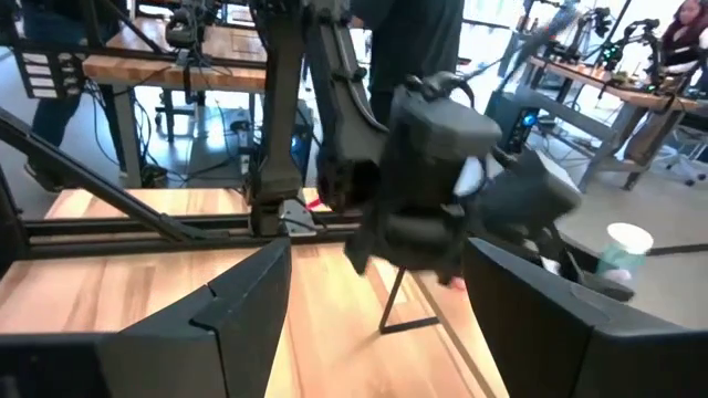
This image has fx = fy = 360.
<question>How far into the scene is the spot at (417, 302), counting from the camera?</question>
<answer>Maybe 571 millimeters.</answer>
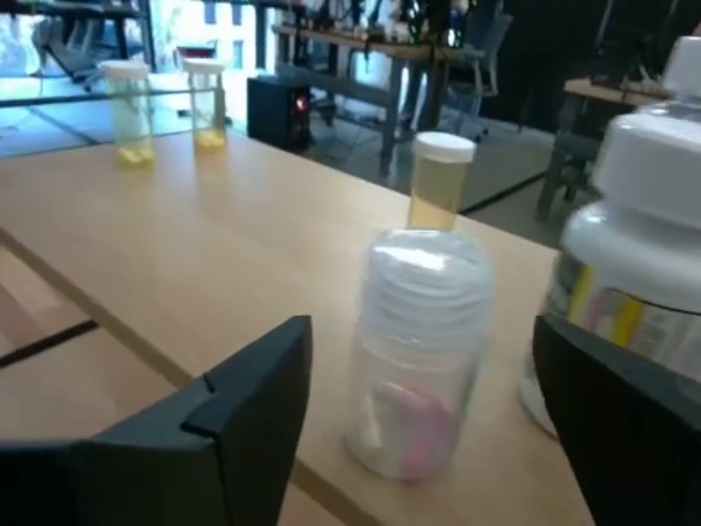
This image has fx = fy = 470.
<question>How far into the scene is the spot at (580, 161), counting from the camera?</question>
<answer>Maybe 2794 millimeters.</answer>
